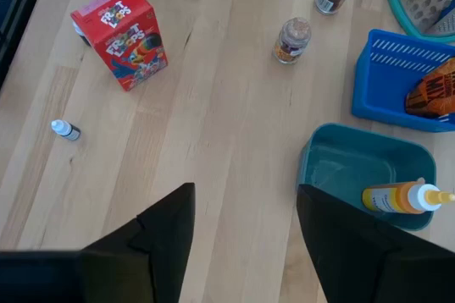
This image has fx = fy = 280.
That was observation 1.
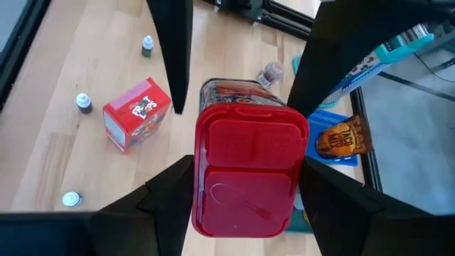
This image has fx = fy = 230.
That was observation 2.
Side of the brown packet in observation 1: right.
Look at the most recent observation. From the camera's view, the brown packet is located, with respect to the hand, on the right.
